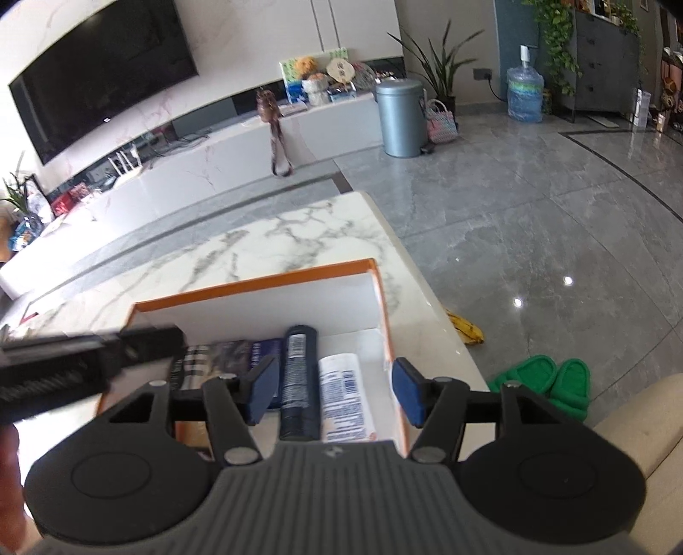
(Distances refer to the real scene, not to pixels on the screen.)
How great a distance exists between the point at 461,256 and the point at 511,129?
1414 millimetres

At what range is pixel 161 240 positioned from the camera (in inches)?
60.24

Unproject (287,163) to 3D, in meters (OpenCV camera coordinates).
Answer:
(-0.271, -0.698, 1.699)

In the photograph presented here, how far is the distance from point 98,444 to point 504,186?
1561 mm

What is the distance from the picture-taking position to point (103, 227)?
1.613m

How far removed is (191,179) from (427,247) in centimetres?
134.7

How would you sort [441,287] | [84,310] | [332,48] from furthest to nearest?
1. [332,48]
2. [441,287]
3. [84,310]

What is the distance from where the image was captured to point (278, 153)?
5.411 feet

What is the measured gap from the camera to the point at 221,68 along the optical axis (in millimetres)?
1430

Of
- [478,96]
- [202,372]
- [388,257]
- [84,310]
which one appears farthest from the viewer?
[478,96]

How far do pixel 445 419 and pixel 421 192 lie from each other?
1.392 m

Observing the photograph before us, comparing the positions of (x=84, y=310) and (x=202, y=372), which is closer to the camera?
(x=202, y=372)

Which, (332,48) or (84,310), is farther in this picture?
(332,48)

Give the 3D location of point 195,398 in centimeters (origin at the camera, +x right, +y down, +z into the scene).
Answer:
(-4.1, 3.3, 8.3)

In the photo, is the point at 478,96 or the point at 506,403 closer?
the point at 506,403

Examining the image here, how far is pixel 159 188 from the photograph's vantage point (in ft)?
5.207

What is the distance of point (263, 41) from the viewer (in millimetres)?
1379

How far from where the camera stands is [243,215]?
4.920 ft

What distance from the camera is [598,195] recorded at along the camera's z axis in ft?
3.672

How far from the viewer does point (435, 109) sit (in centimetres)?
158.0

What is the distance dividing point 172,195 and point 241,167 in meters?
0.444

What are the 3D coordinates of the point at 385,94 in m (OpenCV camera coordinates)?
(0.246, -0.966, 1.380)

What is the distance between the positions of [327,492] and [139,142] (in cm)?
215.2
